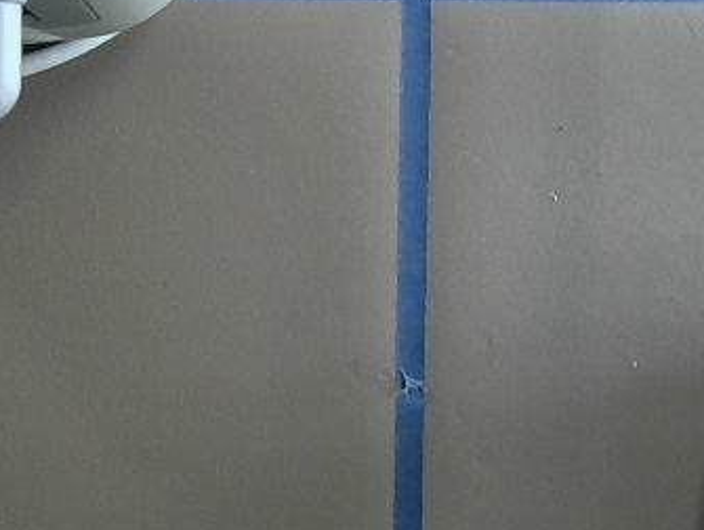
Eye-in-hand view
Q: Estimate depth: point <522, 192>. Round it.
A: 33 cm
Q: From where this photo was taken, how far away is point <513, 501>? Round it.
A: 34 cm
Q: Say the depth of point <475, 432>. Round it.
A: 34 cm
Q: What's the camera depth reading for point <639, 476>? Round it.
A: 35 cm
